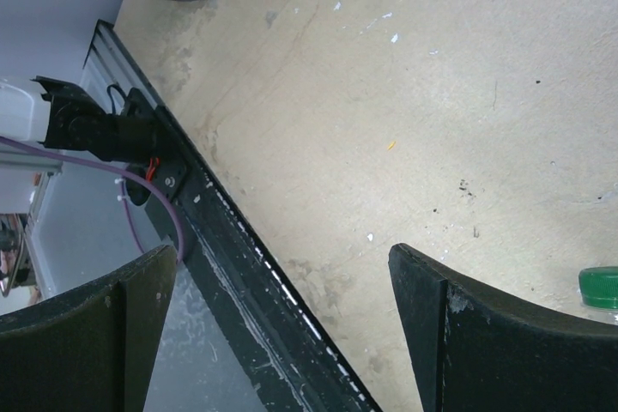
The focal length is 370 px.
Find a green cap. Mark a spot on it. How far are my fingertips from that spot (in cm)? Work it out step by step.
Where the fingertips would meet: at (282, 250), depth ≈ 15.0 cm
Green cap: at (611, 283), depth ≈ 18.1 cm
Ahead = object depth − fingertip depth = 18.1 − 15.0 = 3.1 cm
Right of the fingertips ≈ 16.3 cm
Down from the fingertips ≈ 2.0 cm
Total distance = √(ahead² + right² + down²) = √(3.1² + 16.3² + 2.0²) = 16.7 cm
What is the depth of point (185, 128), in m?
0.490
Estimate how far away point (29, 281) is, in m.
1.143
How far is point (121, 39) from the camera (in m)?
0.605
